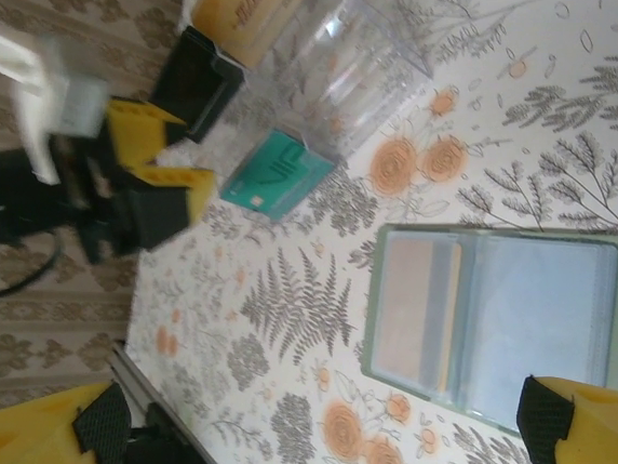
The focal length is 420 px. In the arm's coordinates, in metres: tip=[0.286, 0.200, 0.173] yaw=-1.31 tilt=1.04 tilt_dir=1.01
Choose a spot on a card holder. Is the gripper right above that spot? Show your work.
Card holder: pixel (511, 315)
Where the gripper would land: (580, 366)
Offset right in the image ≈ -0.028 m
Offset up in the image ≈ 0.025 m
Image right, in the arm's axes = (cos(yaw), sin(yaw)) = (cos(-1.31), sin(-1.31)) = (0.258, -0.966)
Image up, in the arm's axes = (-sin(yaw), cos(yaw)) = (0.966, 0.258)
Move = offset right · image right + offset up · image up = -0.028 · (0.258, -0.966) + 0.025 · (0.966, 0.258) = (0.017, 0.033) m
New position = tip + move = (0.286, 0.200) + (0.017, 0.033) = (0.303, 0.233) m
Distance to move = √(0.017² + 0.033²) = 0.037 m
Lined up (within 0.02 m)? 0.037 ≥ 0.02, so no
